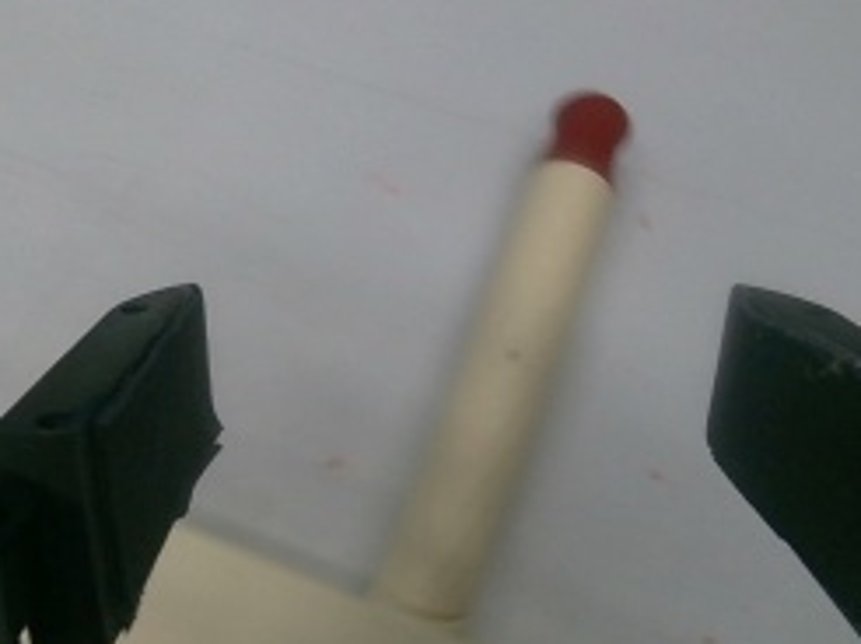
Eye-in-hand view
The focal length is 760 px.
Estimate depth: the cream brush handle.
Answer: approx. 0.185 metres
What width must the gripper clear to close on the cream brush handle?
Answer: approx. 0.022 metres
